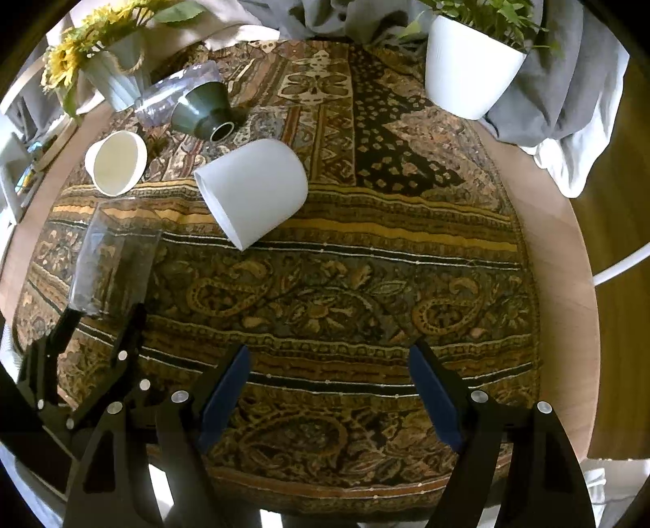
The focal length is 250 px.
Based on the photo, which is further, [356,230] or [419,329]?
[356,230]

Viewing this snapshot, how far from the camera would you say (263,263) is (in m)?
0.183

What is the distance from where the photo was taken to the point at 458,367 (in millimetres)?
161

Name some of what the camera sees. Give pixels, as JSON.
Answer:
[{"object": "round table", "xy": [568, 284]}]

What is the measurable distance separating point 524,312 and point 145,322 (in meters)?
0.331

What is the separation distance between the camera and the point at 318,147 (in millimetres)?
230

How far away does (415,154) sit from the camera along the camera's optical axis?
0.234 metres

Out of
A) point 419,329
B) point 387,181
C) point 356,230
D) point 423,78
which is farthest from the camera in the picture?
point 423,78

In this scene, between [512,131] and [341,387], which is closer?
[341,387]

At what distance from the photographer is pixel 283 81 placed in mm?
287

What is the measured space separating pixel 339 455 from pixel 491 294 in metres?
0.176

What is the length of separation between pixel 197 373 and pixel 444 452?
0.190 m

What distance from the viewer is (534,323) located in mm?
174

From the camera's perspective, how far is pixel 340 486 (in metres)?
0.129

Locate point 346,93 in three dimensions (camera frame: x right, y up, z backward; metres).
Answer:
(0.025, 0.257, -0.276)

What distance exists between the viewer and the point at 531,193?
0.237 m

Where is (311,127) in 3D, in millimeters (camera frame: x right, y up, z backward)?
(-19, 169, -242)

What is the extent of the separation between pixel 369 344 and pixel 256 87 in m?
0.370
